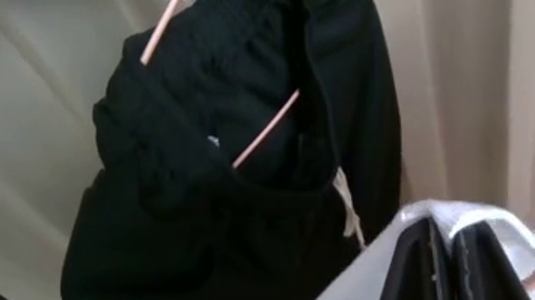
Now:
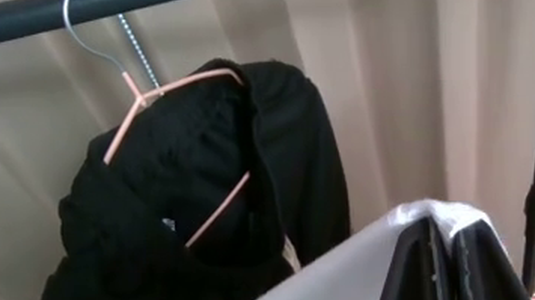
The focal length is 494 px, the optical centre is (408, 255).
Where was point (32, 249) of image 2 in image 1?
[77, 174]
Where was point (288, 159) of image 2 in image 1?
[341, 77]
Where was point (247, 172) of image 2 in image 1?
[297, 90]
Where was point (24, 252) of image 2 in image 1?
[69, 177]
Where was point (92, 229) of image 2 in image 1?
[130, 140]
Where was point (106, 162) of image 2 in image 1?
[143, 62]
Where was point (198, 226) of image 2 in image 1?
[245, 146]
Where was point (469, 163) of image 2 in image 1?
[532, 96]
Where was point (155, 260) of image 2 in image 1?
[199, 178]
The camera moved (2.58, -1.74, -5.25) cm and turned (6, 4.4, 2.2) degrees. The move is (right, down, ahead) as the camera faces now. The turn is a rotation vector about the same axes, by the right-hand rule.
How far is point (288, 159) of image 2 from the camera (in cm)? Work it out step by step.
Same point in image 1: (341, 77)
Lens distortion: small
With the camera's turn undone = (341, 77) rotated by (-6, -4.4, -2.2) degrees = (299, 135)
Shift in y = 135 - 159 = -24 px
Pixels from centre = 135 - 255 = -120 px
Depth = (focal length · move down - pixels from centre · move ahead) / shift = (494 · (-1.74) - (-120) · (-5.25)) / (-24) = (-859.56 - 630) / (-24) = -1489.56 / (-24) = 62.1 cm
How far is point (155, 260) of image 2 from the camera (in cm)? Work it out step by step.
Same point in image 1: (199, 178)
Lens distortion: small
With the camera's turn undone = (199, 178) rotated by (-6, -4.4, -2.2) degrees = (153, 237)
Shift in y = 237 - 260 = -23 px
Pixels from centre = 237 - 255 = -18 px
Depth = (focal length · move down - pixels from centre · move ahead) / shift = (494 · (-1.74) - (-18) · (-5.25)) / (-23) = (-859.56 - 94.5) / (-23) = -954.06 / (-23) = 41.5 cm
